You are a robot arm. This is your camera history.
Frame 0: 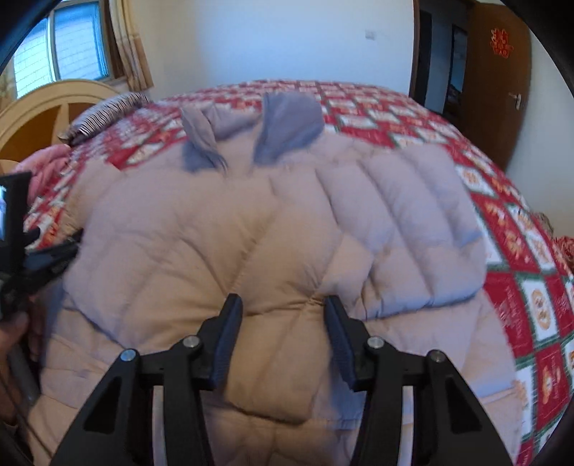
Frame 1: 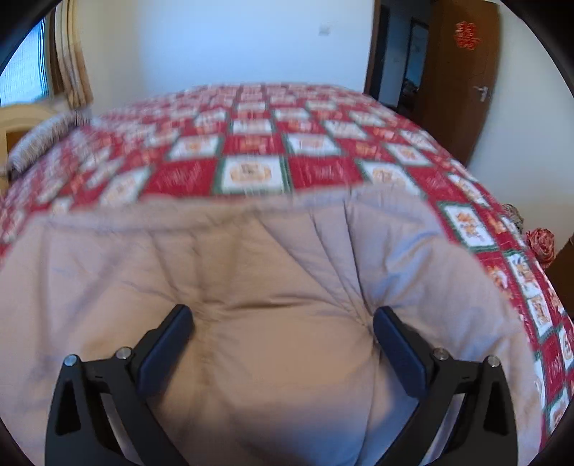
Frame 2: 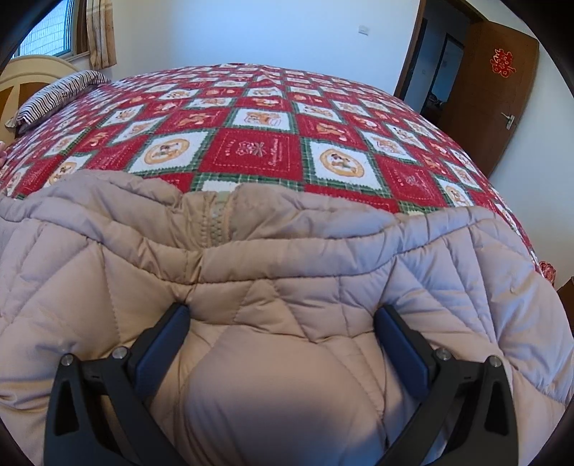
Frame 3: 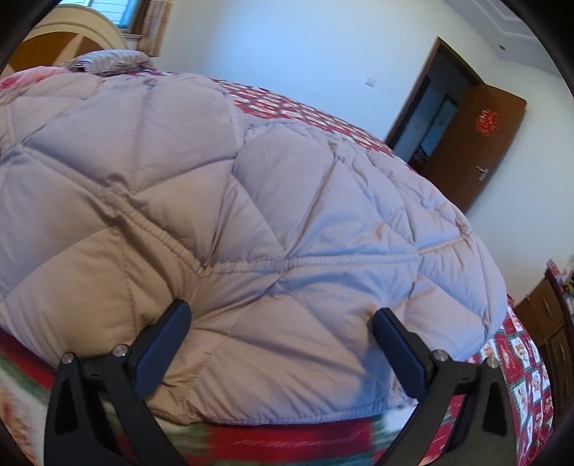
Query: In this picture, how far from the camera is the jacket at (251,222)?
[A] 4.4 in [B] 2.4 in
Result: A
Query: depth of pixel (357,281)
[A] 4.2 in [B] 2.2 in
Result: A
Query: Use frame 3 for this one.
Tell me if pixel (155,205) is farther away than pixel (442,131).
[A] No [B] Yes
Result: A
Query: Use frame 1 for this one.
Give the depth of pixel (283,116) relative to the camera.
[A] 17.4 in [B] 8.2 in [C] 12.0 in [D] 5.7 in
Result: A
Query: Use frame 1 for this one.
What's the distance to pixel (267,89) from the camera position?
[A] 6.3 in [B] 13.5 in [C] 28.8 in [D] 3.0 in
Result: C
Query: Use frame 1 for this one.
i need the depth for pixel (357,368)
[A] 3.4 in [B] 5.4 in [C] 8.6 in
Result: A
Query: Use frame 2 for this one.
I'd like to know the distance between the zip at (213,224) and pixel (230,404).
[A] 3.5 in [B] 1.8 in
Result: A
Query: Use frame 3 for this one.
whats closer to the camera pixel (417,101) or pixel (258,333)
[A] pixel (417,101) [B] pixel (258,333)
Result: B
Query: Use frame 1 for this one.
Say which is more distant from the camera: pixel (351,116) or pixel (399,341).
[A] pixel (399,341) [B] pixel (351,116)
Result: B
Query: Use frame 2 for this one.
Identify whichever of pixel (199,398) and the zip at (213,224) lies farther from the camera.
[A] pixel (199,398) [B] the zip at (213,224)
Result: B
